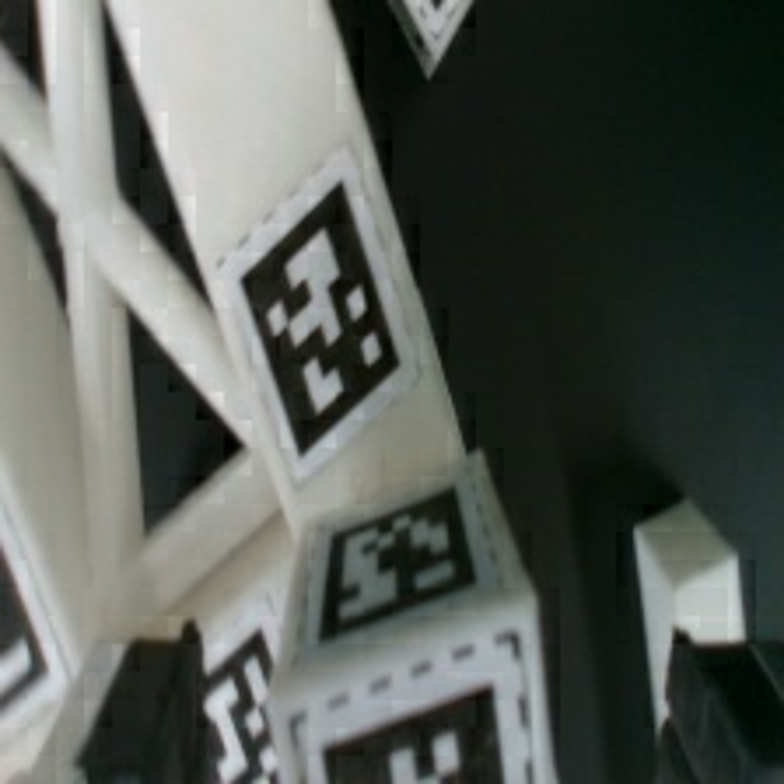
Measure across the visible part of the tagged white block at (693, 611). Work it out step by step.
True size ≈ 3.1 cm
Edge pixels: (647, 617), (740, 606)
Size in the image = √((740 - 647)² + (617 - 606)²) = 94 px
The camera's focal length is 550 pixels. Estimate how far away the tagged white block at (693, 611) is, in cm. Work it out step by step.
Distance from the camera = focal length · true size / size in the image = 550 · 3.1 / 94 = 18.1 cm
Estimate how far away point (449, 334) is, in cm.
19.5
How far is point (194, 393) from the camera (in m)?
0.20
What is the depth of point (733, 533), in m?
0.20
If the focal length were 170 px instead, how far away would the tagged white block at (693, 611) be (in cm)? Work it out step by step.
Distance from the camera = focal length · true size / size in the image = 170 · 3.1 / 94 = 5.6 cm
